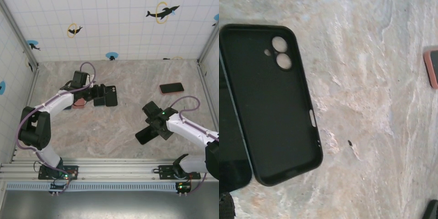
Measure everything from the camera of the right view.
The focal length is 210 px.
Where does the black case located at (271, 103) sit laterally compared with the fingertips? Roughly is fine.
Probably 62 millimeters to the left.
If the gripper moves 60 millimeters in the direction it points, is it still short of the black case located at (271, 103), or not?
Yep
